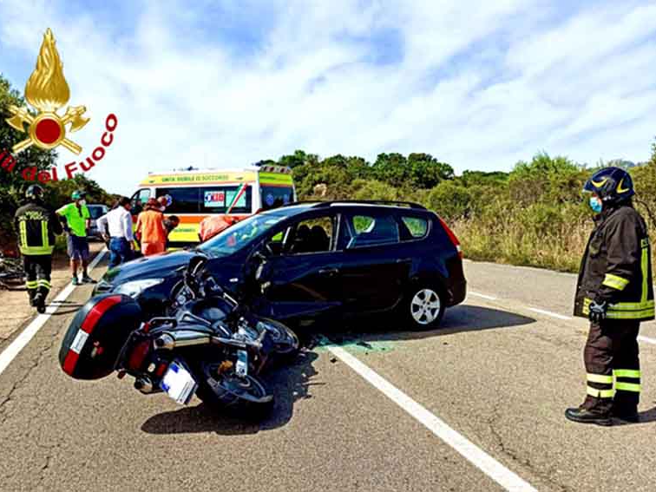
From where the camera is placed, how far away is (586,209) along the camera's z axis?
16951 mm

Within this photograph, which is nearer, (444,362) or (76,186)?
(444,362)

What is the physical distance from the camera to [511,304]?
9009 mm

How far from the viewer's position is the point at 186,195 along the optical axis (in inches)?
612

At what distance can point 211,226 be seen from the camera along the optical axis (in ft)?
30.5

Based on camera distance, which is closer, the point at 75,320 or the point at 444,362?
the point at 75,320

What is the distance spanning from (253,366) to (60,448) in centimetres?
146

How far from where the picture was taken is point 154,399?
446cm

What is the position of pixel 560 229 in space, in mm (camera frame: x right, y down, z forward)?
(6865, -488, 16257)

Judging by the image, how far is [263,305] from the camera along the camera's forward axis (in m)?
5.81

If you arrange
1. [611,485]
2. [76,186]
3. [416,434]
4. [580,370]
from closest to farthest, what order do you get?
[611,485] → [416,434] → [580,370] → [76,186]

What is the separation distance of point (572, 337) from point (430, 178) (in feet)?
148

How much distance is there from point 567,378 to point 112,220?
27.5 feet

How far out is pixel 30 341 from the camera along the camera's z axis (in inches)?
250

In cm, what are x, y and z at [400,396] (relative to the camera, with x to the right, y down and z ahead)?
(60, 125, 456)

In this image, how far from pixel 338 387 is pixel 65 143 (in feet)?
49.4

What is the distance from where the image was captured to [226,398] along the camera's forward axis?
154 inches

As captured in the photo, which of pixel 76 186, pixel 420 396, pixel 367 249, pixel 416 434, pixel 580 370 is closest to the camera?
pixel 416 434

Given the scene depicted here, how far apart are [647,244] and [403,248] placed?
3182mm

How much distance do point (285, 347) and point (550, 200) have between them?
1880cm

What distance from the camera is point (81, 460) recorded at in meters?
3.41

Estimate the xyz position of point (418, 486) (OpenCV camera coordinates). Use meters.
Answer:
(0.51, 1.36, 3.10)
